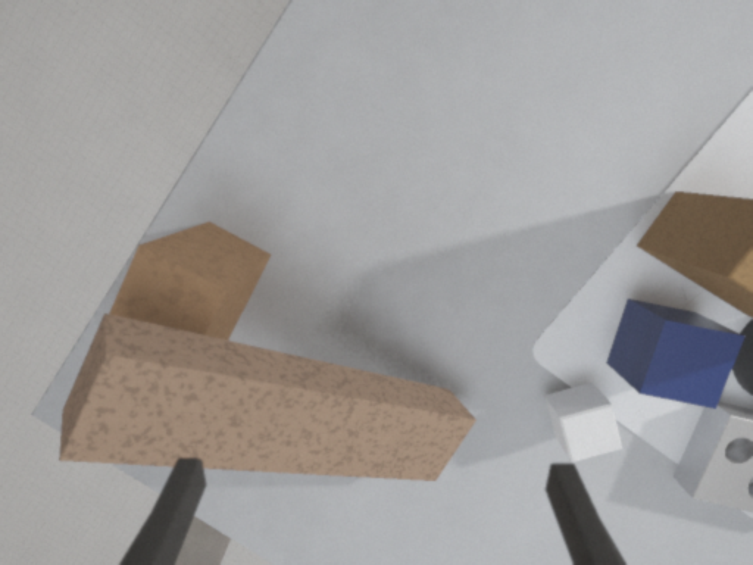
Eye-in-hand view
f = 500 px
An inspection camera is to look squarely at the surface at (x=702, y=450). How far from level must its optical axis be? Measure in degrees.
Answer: around 0°
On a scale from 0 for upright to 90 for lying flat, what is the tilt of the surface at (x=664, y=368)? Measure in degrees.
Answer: around 90°
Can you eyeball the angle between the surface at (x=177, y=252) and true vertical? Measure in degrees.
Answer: around 0°
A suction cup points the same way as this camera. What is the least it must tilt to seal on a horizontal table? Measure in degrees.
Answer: around 14°
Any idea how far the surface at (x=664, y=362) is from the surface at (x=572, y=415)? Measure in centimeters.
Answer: around 6cm
